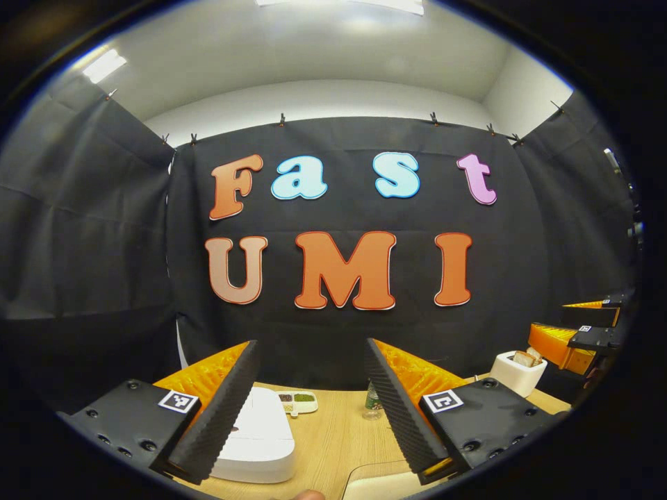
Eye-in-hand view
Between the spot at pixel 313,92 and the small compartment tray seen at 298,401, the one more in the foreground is the small compartment tray seen at 298,401.
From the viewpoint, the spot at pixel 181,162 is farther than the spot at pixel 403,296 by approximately 31.8 cm.
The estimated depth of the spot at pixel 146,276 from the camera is 72.1 cm.
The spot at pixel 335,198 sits 82.3 cm from the camera.
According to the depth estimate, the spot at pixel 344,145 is 86.1 cm from the camera.
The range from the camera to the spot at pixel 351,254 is 77.5 cm.
